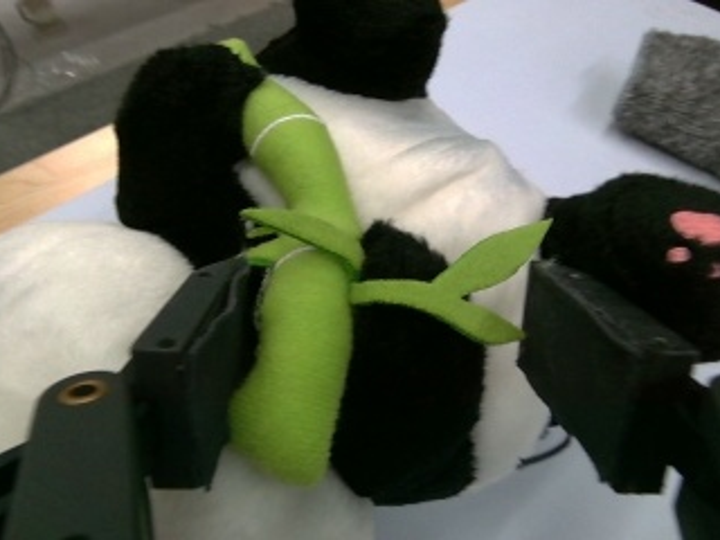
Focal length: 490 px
- Camera distance of the green bamboo stalk @ column 302, row 304?
(1) 0.05 m (2) 0.08 m
- (2)
- In the actual world, the green bamboo stalk @ column 302, row 304 is how far from the surface at column 532, row 511?
(1) 0.14 m (2) 0.08 m
- (1)
- From this vantage point, how far off is the surface at column 181, row 415? Roughly is fine.
- 0.07 m
- Estimate how far from the lens the surface at column 694, row 327 is.
(1) 0.10 m (2) 0.05 m (3) 0.03 m (4) 0.01 m
- (1)
- Which is the more distant of the surface at column 532, row 511 and the surface at column 390, row 358?
(1) the surface at column 532, row 511 (2) the surface at column 390, row 358
- (1)
- farther from camera: the surface at column 714, row 203 or the surface at column 307, row 345?
(1) the surface at column 307, row 345 (2) the surface at column 714, row 203
- (2)
- Quick one: depth of the surface at column 451, row 421?
(1) 0.16 m (2) 0.40 m (3) 0.25 m (4) 0.10 m
- (4)
